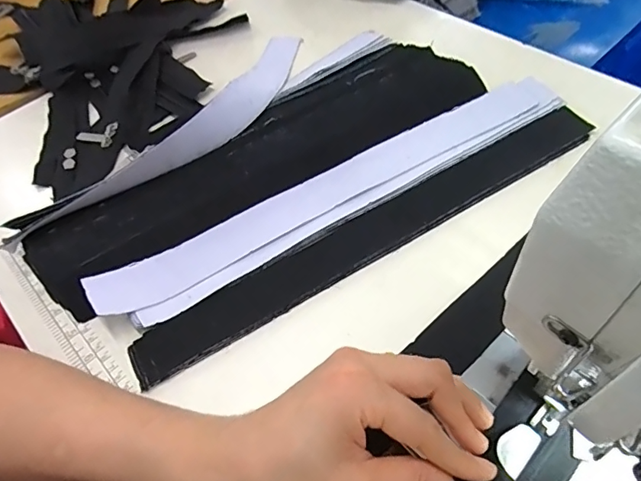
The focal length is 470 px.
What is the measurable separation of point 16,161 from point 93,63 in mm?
143

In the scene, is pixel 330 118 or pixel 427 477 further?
pixel 330 118

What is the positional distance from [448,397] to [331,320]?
109 mm

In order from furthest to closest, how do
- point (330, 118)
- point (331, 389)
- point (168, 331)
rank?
point (330, 118) → point (168, 331) → point (331, 389)

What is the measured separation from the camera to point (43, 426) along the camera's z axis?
0.244 metres

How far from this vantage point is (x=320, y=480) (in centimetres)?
21.9

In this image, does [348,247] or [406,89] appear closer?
[348,247]

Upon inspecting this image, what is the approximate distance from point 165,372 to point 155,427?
0.064 m

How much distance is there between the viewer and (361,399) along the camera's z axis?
218 millimetres

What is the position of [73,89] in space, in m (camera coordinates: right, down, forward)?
(-0.258, -0.158, 0.495)

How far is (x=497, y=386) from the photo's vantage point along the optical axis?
0.950ft

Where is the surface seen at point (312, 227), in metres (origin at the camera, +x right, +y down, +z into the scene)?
(-0.006, -0.010, 0.361)

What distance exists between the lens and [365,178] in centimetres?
38.5

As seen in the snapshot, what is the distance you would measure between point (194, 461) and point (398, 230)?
8.19 inches

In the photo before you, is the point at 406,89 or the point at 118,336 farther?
the point at 406,89

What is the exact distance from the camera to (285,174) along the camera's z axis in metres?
0.385

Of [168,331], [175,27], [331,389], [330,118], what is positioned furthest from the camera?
[175,27]

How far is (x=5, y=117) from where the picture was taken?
19.65 inches

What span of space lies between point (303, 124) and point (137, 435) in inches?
10.86

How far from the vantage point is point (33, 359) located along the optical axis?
0.280 meters

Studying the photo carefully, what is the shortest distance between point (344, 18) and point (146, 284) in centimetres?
40.5

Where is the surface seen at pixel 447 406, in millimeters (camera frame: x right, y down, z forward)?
(66, 86, 245)

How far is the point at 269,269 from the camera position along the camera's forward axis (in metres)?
0.346
